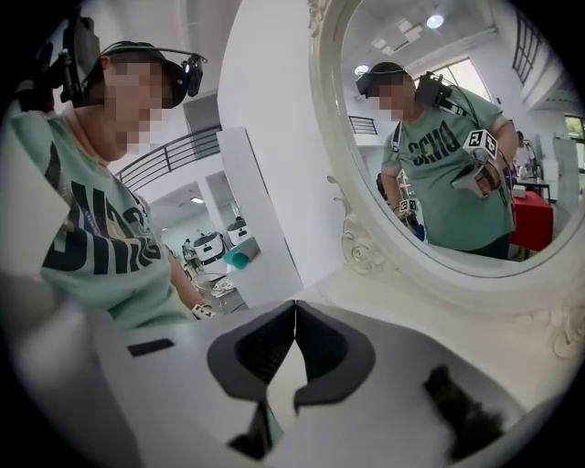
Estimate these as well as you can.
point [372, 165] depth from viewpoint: 1 ft.
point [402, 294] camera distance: 1 ft.
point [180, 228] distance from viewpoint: 11 ft.
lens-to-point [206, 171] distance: 9 ft.
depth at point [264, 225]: 4 ft.
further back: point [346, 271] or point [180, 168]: Point [180, 168].
